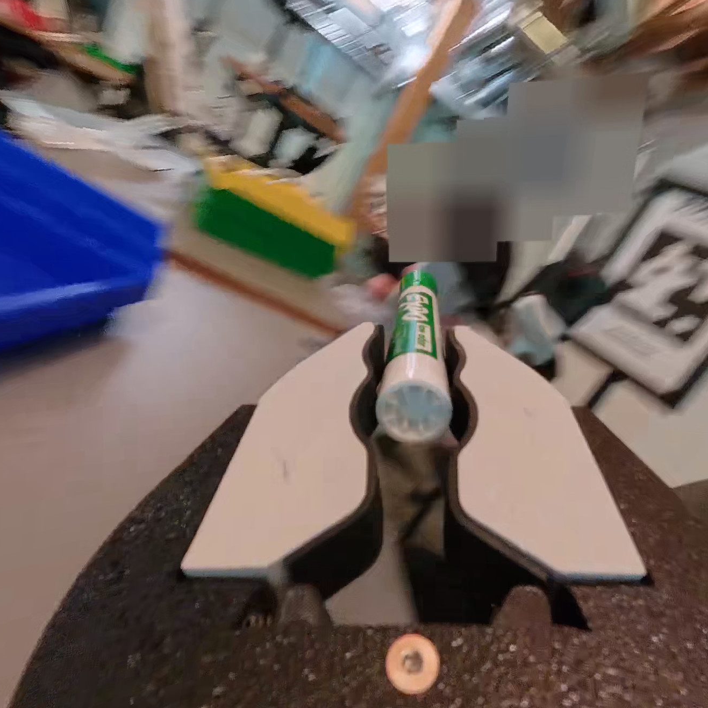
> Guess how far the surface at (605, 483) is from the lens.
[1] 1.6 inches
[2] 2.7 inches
2
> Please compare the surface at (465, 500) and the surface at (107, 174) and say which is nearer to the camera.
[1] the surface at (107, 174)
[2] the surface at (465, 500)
2
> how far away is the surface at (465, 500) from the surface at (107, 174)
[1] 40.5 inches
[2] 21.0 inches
1
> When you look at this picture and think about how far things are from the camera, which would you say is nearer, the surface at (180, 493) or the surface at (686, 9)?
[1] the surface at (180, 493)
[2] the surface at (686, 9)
1
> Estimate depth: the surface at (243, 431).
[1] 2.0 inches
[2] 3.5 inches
2
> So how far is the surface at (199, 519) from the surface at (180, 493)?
0.3 inches.
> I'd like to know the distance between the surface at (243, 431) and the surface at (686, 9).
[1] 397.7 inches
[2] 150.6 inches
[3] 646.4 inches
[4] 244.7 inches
2
